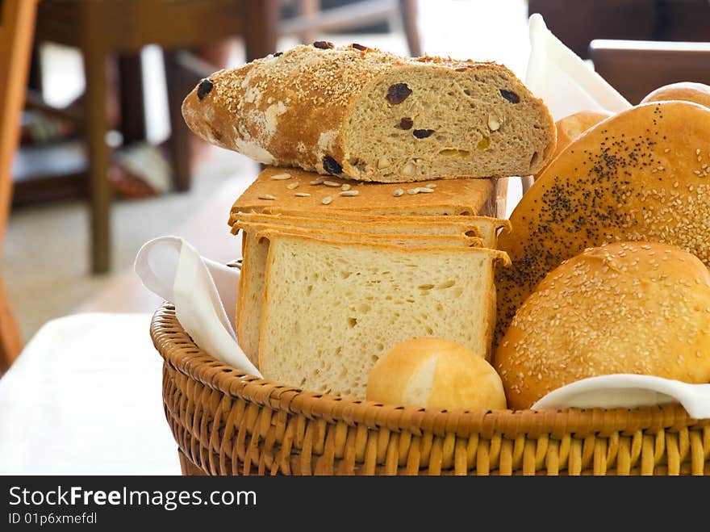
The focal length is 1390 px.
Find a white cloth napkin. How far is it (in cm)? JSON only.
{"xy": [195, 295], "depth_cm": 61.9}
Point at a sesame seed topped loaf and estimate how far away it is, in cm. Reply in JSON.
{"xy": [376, 115], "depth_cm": 69.8}
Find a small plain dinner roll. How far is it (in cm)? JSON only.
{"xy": [435, 377], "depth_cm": 56.4}
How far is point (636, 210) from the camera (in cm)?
64.3
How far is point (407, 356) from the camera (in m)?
0.572
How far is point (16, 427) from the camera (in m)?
0.704
